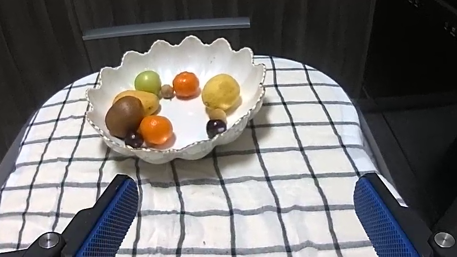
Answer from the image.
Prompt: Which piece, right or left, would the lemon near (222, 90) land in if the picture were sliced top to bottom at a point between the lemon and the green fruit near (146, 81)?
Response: right

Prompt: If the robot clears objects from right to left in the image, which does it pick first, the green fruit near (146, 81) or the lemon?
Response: the lemon

